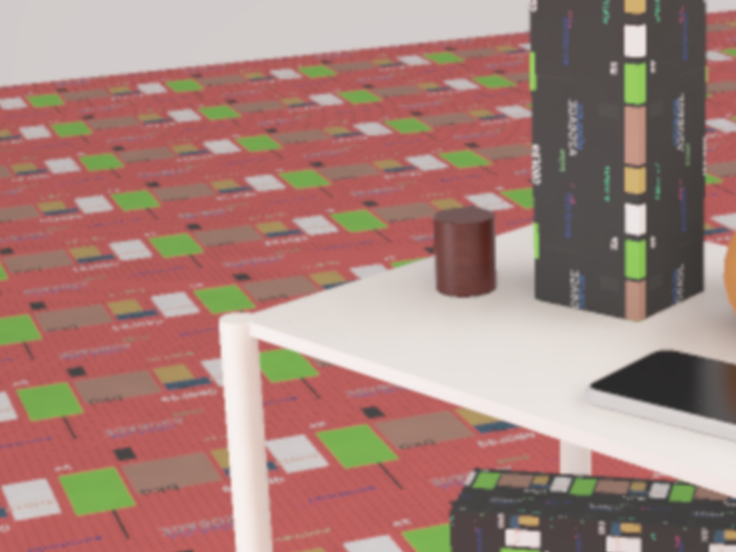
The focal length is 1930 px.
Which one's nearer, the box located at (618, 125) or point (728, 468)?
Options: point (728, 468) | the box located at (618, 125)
point (728, 468)

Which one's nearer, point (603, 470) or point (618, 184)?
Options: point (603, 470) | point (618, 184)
point (618, 184)

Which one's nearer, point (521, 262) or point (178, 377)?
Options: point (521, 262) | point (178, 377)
point (521, 262)

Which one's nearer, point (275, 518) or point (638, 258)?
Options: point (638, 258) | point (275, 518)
point (638, 258)

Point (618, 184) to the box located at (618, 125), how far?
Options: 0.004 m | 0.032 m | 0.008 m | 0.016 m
0.032 m

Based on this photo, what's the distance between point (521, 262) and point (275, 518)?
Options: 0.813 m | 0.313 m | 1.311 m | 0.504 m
1.311 m

